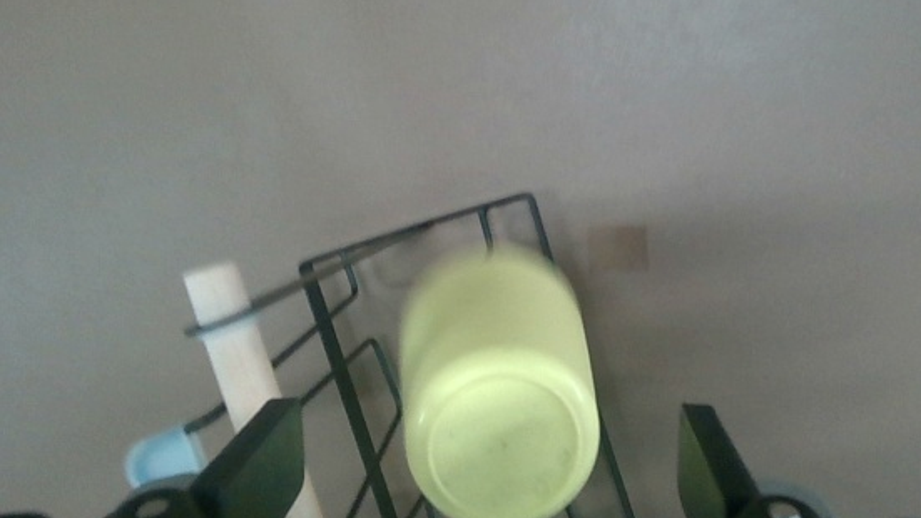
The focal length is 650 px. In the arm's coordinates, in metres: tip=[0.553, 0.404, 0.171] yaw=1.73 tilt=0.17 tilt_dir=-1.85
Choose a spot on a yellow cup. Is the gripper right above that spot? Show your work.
Yellow cup: pixel (495, 363)
Spot straight below the gripper: (517, 379)
Gap right in the image ≈ -0.006 m
Gap up in the image ≈ 0.005 m
Image right, in the arm's axes = (cos(yaw), sin(yaw)) = (cos(1.73), sin(1.73)) = (-0.159, 0.987)
Image up, in the arm's axes = (-sin(yaw), cos(yaw)) = (-0.987, -0.159)
Move = gap right * image right + gap up * image up = -0.006 * (-0.159, 0.987) + 0.005 * (-0.987, -0.159) = (-0.004, -0.007) m
New position = tip + move = (0.553, 0.404) + (-0.004, -0.007) = (0.549, 0.397) m
Length of the move = sqrt((-0.004)^2 + (-0.007)^2) = 0.008 m
Lined up (within 0.02 m)? 0.008 < 0.02, so yes
